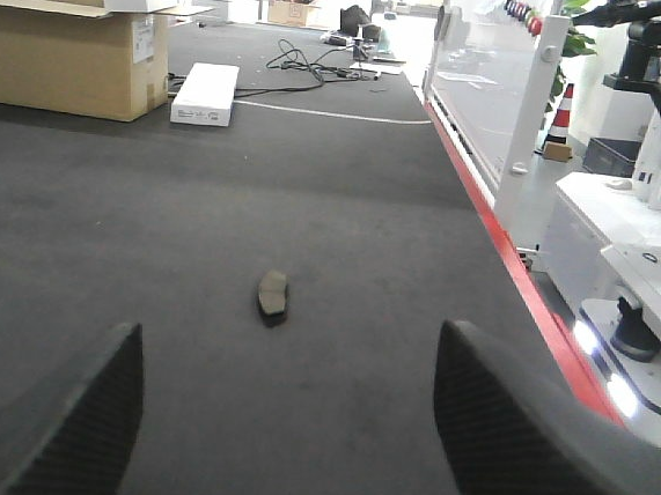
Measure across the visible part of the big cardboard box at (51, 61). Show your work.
Actual span ≈ 21.9 cm
Edge pixels: (48, 109), (55, 12)
Span in pixels = √((55 − 48)² + (109 − 12)²) = 97 px
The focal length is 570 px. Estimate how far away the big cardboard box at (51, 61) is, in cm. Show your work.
Distance from the camera = focal length × actual span / span in pixels = 570 × 21.9 / 97 = 128.7 cm
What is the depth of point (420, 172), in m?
1.210
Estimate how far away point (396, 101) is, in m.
1.866
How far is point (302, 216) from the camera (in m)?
0.942
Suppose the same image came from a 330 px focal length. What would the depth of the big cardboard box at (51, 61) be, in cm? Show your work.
Distance from the camera = focal length × actual span / span in pixels = 330 × 21.9 / 97 = 74.5 cm
